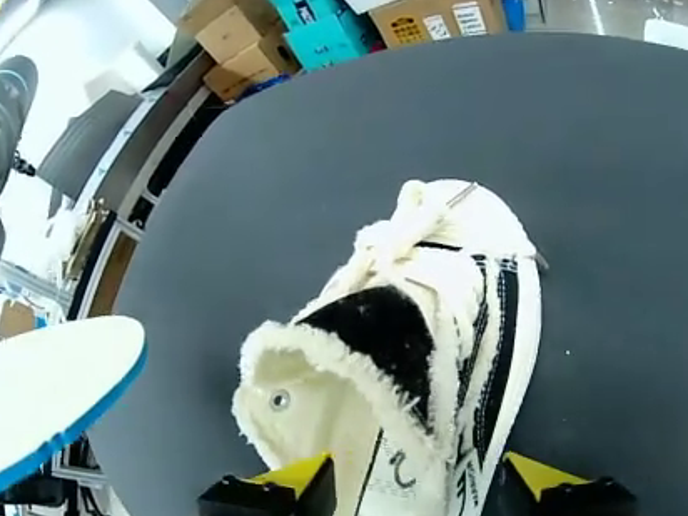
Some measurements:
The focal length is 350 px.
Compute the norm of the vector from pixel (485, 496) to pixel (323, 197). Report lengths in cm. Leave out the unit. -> 27.6
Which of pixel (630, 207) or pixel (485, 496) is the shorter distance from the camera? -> pixel (485, 496)
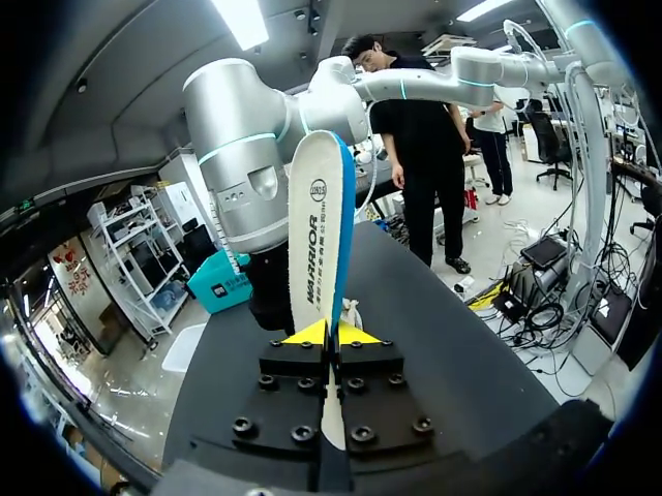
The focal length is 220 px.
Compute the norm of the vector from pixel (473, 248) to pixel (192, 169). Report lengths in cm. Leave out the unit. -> 484.7
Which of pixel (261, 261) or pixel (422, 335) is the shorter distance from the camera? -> pixel (261, 261)
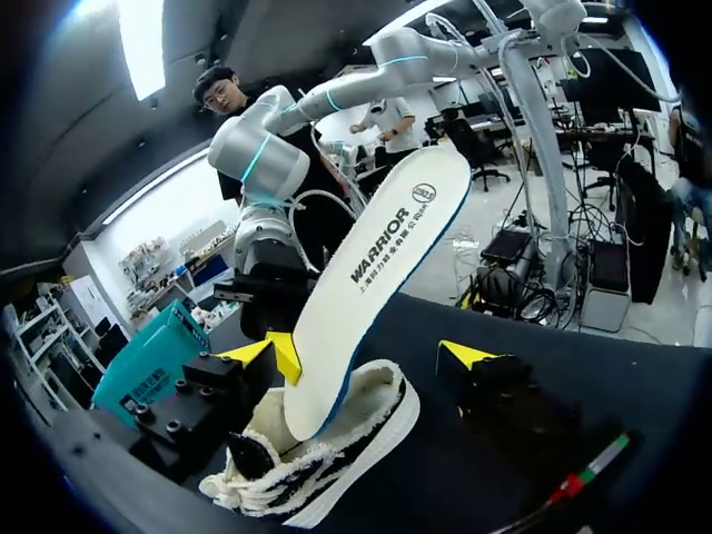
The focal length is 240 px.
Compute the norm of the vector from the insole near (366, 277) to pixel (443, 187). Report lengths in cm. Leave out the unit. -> 6.2
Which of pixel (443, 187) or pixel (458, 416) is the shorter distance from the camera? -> pixel (443, 187)
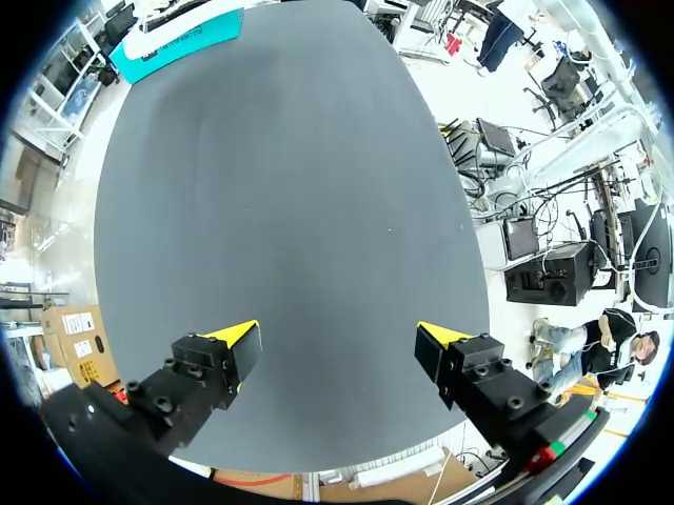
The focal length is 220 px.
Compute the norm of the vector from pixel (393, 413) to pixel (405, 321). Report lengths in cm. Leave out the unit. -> 15.7
